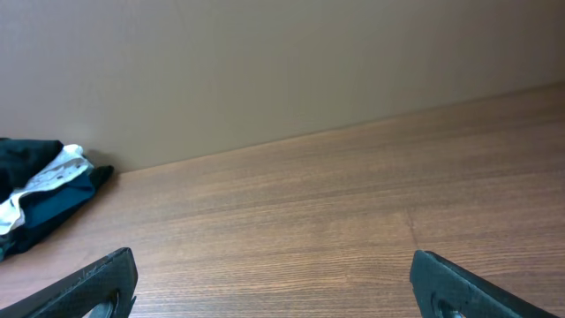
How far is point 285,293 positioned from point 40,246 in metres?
0.493

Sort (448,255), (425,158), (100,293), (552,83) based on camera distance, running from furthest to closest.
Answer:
(552,83) > (425,158) > (448,255) > (100,293)

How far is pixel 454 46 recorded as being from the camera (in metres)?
0.507

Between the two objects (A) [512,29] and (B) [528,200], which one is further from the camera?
(A) [512,29]

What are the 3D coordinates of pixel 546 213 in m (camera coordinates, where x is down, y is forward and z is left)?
(0.058, 0.296, -0.277)

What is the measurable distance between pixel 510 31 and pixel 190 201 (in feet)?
2.072

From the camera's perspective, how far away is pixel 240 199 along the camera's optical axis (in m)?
0.473

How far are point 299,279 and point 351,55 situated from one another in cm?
40.6

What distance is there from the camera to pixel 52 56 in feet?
1.901

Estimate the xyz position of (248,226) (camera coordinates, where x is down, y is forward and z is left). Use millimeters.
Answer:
(97, 407, 45)

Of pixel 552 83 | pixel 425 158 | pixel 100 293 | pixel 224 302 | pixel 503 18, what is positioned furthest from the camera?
pixel 552 83

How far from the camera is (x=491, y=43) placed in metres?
0.500

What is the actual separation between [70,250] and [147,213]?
132 millimetres

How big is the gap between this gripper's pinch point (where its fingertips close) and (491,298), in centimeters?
5.7

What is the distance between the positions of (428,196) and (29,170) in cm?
69.6

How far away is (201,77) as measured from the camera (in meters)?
0.576

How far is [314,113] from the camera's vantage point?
59.8 cm

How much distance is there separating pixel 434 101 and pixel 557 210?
0.318 m

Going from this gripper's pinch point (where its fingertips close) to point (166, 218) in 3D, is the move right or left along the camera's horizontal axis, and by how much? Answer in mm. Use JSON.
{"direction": "left", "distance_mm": 192}

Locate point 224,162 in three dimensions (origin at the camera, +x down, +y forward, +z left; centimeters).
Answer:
(1.1, 61.6, 11.9)

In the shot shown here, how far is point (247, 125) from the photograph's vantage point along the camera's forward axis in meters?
0.627

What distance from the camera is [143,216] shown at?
509mm

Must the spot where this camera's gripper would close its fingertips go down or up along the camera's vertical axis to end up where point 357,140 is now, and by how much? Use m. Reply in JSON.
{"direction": "up", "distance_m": 0.067}

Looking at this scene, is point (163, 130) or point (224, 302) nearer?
point (224, 302)

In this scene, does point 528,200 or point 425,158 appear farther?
point 425,158

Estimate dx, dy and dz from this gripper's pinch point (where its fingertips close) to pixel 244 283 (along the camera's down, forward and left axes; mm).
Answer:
(106, 224, 39)

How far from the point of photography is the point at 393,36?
50.6 centimetres
